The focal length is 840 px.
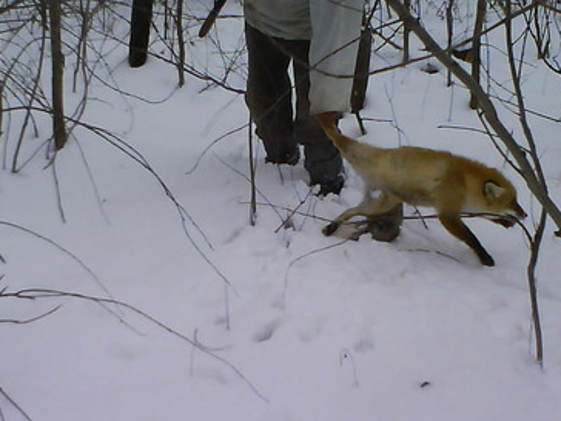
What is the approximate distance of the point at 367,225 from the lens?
403 cm

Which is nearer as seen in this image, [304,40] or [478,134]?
[304,40]

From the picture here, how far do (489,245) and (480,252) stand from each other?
1.02 ft

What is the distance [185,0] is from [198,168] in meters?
3.99

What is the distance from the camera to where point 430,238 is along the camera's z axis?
417 centimetres

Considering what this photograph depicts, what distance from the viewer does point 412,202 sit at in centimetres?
394

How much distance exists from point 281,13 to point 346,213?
3.71 ft

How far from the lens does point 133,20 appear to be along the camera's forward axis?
6.60 metres

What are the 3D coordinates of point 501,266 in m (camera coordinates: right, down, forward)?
(1.00, 0.25, 3.84)

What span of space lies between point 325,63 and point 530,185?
249cm

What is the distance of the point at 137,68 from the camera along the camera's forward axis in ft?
22.4

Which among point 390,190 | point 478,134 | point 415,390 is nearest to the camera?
point 415,390

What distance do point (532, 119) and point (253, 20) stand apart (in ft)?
8.25

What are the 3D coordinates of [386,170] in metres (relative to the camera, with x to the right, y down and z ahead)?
(0.49, -0.19, 3.94)

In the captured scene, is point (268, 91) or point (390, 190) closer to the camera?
point (390, 190)

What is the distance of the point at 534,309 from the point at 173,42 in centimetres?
467

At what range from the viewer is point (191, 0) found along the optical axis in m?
8.53

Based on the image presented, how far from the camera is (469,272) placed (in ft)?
12.4

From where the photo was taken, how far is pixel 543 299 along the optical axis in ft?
11.3

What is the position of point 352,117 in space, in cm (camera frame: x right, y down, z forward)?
(49, -64, 583)

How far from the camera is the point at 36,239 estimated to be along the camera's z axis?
3917mm

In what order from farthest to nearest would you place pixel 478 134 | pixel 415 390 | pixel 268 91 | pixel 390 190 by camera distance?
pixel 478 134 > pixel 268 91 > pixel 390 190 > pixel 415 390
